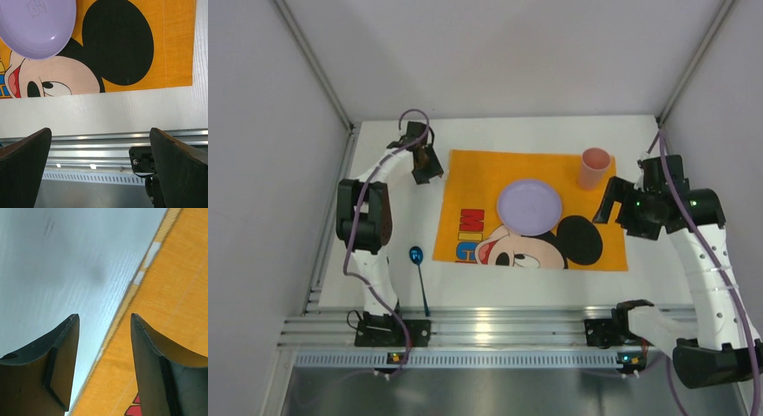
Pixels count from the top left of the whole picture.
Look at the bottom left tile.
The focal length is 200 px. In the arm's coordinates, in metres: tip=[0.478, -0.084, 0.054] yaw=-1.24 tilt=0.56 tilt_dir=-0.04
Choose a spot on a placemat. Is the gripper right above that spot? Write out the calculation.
Placemat: at (203, 283)
Spot straight below the gripper: (96, 302)
Error right in the image ≈ 0.104 m
Error up in the image ≈ 0.012 m
Image right, in the arm's axes = (cos(yaw), sin(yaw)) = (cos(-1.24), sin(-1.24)) = (0.325, -0.946)
Image up, in the arm's axes = (-sin(yaw), cos(yaw)) = (0.946, 0.325)
Move = error right × image right + error up × image up = 0.104 × (0.325, -0.946) + 0.012 × (0.946, 0.325) = (0.045, -0.094) m
Goal = tip + move = (0.478, -0.084) + (0.045, -0.094) = (0.523, -0.178) m
Distance to move = √(0.045² + (-0.094)²) = 0.104 m
Lined up (within 0.02 m)? 0.104 ≥ 0.02, so no
